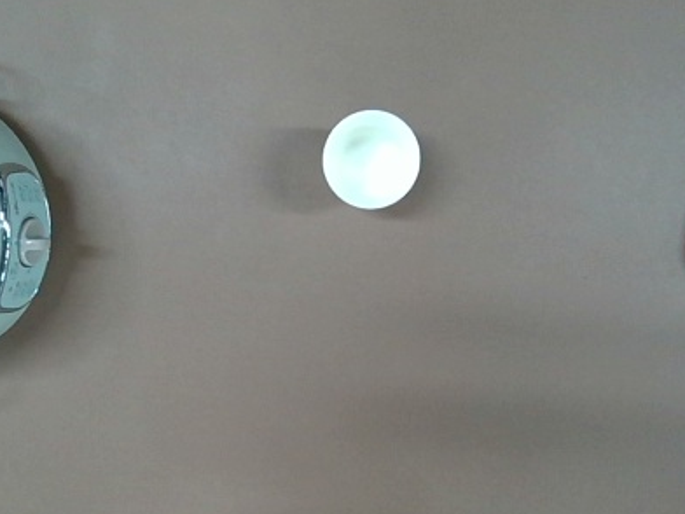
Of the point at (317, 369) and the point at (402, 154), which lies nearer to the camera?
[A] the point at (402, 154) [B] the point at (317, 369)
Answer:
A
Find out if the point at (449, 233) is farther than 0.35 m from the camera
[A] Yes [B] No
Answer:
A
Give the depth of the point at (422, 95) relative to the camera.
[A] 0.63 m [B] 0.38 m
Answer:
A
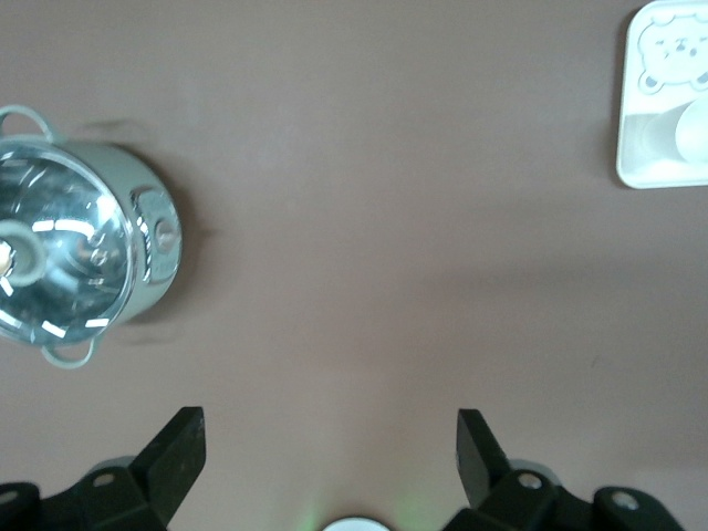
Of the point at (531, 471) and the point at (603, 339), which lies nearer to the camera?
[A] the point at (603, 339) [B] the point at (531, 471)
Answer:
B
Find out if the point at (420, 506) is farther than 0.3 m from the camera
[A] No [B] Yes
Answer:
B
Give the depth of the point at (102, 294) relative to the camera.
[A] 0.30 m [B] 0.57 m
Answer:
B
